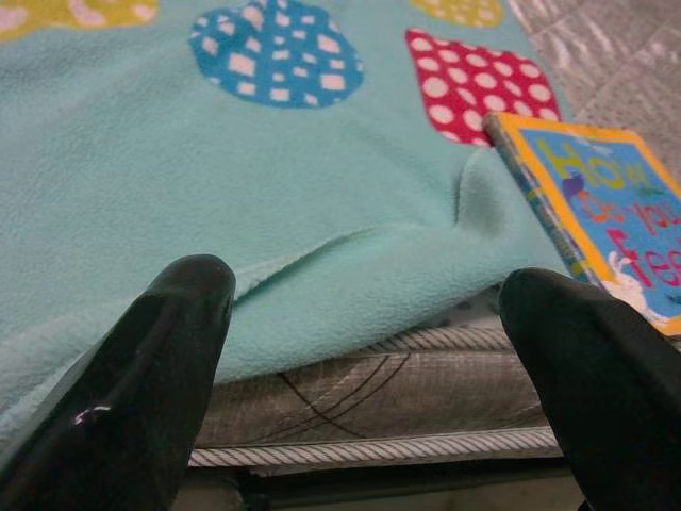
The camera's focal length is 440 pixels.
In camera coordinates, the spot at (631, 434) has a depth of 6.3 centimetres.
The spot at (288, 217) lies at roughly 21.9 centimetres from the camera.
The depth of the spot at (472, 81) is 36.9 centimetres.
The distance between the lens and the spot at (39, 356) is 14.6 centimetres.
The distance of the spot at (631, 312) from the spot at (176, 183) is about 20.0 centimetres.
